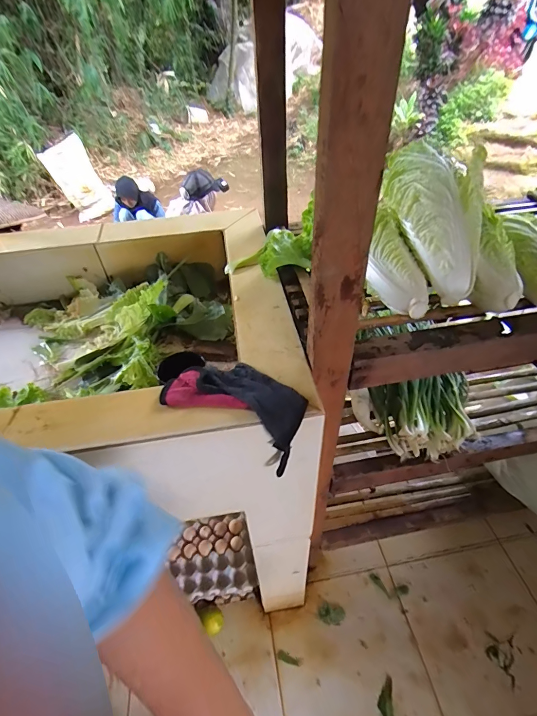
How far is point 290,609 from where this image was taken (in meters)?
1.01

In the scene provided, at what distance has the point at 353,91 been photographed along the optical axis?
28.1cm

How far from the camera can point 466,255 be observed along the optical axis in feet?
1.65

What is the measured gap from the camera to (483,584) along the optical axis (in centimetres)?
100.6

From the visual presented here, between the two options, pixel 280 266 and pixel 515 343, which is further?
pixel 280 266

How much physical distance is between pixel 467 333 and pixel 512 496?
0.76 metres

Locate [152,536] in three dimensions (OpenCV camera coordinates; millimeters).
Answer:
(-90, 138, 272)

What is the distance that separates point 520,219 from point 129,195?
233.5 centimetres

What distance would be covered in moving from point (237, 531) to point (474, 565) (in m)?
0.71

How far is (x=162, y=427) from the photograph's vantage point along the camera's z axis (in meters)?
0.44

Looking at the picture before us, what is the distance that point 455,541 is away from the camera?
1.08m

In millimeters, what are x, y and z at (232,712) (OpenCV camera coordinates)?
(-26, 254, 253)

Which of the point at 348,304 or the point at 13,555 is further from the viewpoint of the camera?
the point at 348,304

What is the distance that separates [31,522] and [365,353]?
1.383 ft

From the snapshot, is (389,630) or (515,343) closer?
(515,343)

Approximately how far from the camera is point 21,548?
0.692 ft

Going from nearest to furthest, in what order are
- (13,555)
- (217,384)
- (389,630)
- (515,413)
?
(13,555), (217,384), (515,413), (389,630)

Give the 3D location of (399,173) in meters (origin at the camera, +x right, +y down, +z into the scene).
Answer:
(0.201, -0.284, 0.544)

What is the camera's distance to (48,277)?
84.6cm

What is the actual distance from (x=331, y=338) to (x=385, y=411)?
405mm

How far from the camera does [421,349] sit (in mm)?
513

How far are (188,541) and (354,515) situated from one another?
487mm

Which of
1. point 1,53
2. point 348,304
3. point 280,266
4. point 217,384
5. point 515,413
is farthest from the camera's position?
point 1,53
